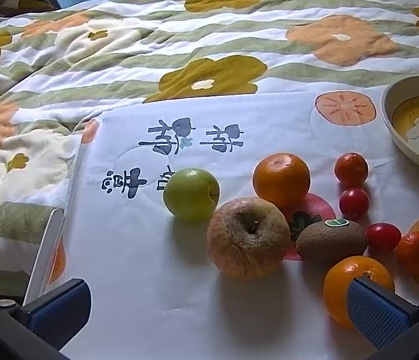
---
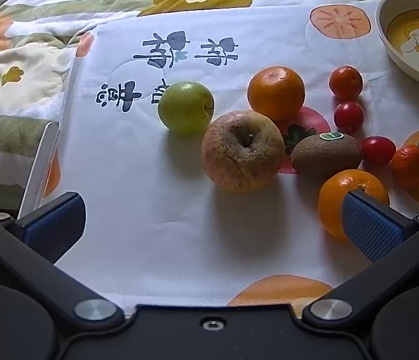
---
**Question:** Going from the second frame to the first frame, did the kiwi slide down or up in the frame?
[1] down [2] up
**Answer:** 1

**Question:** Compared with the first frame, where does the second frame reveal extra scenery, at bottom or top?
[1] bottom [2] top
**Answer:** 1

